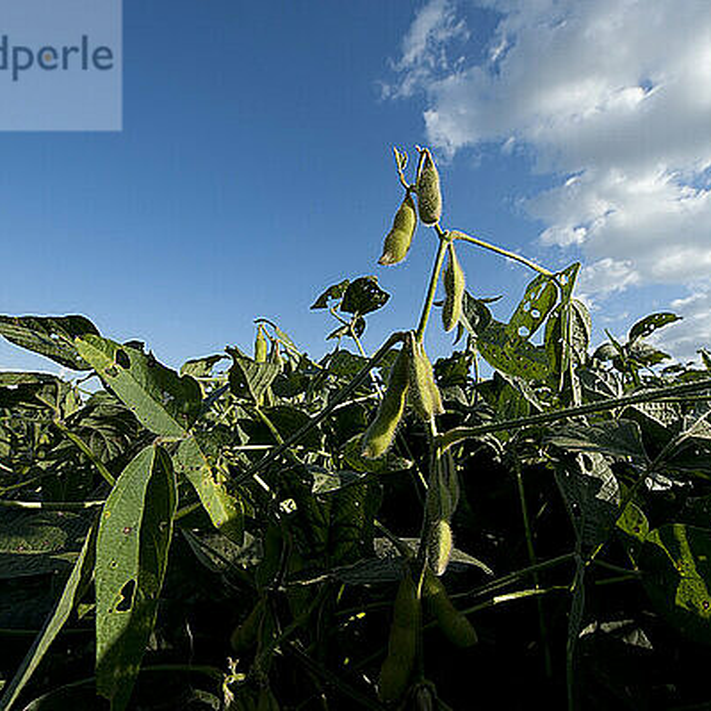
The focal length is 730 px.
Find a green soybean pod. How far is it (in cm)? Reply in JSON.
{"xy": [389, 408], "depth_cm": 29.2}
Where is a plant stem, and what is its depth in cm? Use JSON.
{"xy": [323, 412], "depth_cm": 31.0}
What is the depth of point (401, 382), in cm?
29.0
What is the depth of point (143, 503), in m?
0.279
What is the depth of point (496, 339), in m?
0.411
